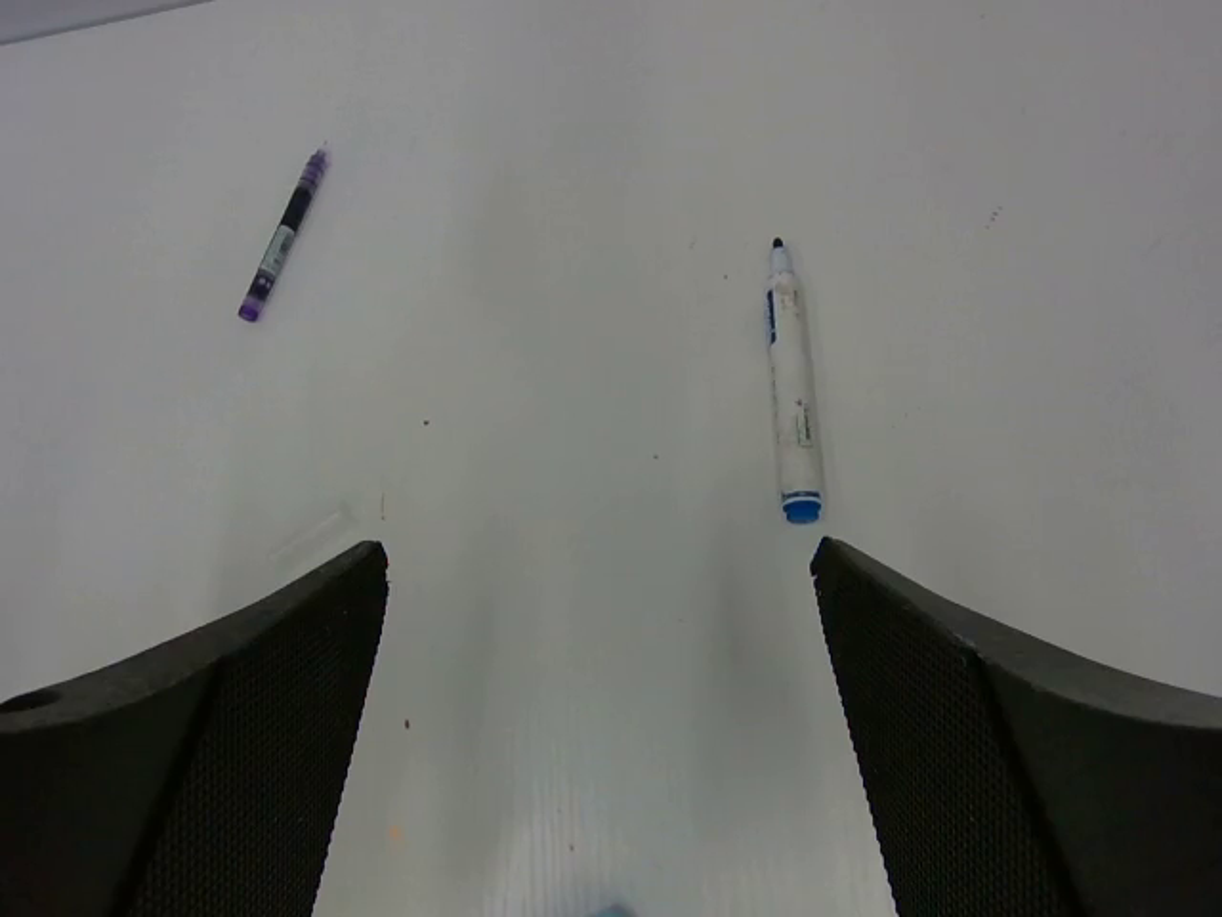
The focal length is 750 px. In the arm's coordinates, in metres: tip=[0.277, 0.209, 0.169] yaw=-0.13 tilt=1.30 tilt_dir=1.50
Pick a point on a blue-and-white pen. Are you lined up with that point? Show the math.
Blue-and-white pen: at (793, 383)
Going straight down, the gripper lands at: (685, 677)
Offset right in the picture ~ 0.055 m
Offset up in the picture ~ 0.123 m
Picture right, in the arm's axes = (cos(yaw), sin(yaw)) = (cos(-0.13), sin(-0.13)) = (0.992, -0.130)
Picture up, in the arm's axes = (-sin(yaw), cos(yaw)) = (0.130, 0.992)
Move = offset right * picture right + offset up * picture up = 0.055 * (0.992, -0.130) + 0.123 * (0.130, 0.992) = (0.071, 0.115) m
Target = tip + move = (0.277, 0.209) + (0.071, 0.115) = (0.348, 0.324) m
Length of the move = sqrt(0.071**2 + 0.115**2) = 0.135 m
Lined up (within 0.02 m)? 0.135 >= 0.02, so no
